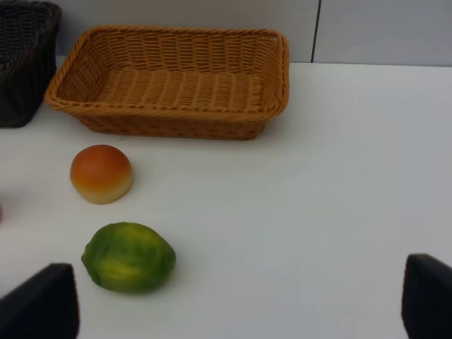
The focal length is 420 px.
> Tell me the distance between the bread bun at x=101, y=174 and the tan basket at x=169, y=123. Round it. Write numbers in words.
eleven centimetres
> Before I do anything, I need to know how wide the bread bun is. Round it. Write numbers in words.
seven centimetres
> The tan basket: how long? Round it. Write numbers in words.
twenty-nine centimetres
